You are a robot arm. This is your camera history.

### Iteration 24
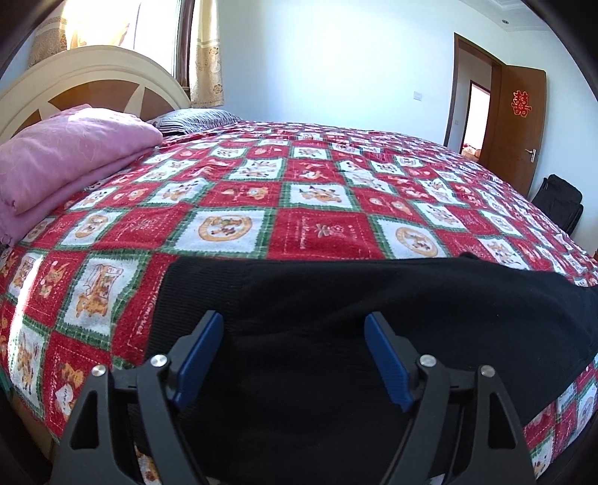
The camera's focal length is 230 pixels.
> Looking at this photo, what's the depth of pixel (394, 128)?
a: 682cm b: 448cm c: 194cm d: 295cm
c: 194cm
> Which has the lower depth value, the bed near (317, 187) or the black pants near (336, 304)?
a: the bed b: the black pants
b: the black pants
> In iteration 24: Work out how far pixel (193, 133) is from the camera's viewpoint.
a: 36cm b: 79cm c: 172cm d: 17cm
b: 79cm

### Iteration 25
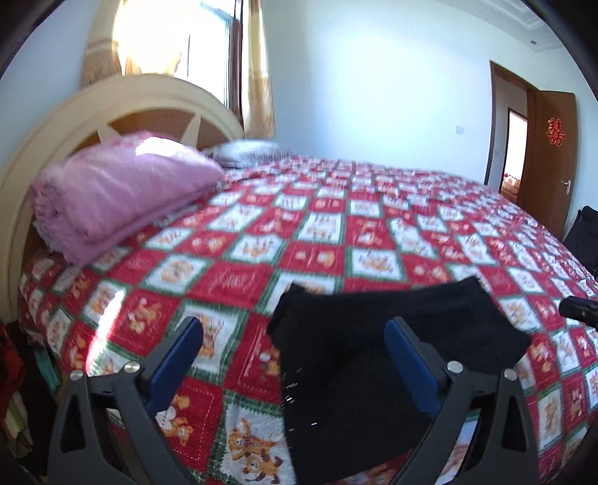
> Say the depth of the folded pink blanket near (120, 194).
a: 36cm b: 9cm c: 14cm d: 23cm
a: 36cm
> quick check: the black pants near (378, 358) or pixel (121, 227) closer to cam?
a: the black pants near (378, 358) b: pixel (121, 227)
a: the black pants near (378, 358)
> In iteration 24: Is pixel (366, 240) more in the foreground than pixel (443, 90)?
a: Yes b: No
a: Yes
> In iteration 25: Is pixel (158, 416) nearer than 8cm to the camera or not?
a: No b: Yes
a: No
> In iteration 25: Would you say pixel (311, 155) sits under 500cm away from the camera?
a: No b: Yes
b: Yes
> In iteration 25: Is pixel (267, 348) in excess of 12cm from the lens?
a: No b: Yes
b: Yes
